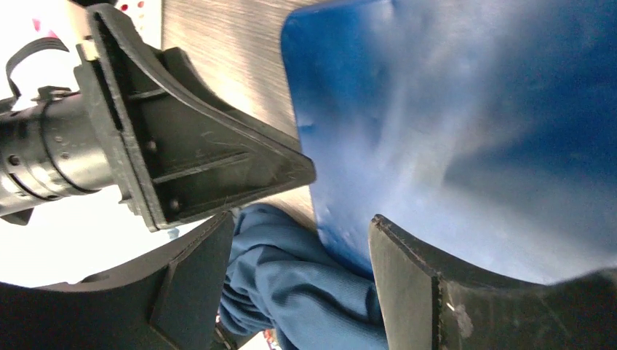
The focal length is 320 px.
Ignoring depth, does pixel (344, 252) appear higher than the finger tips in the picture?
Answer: No.
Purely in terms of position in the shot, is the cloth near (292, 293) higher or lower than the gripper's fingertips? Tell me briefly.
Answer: The cloth near (292, 293) is lower in the shot.
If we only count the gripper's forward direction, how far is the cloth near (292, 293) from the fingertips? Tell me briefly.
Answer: About 1.3cm along the axis.
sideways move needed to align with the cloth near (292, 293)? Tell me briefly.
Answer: 0.7cm left or so.
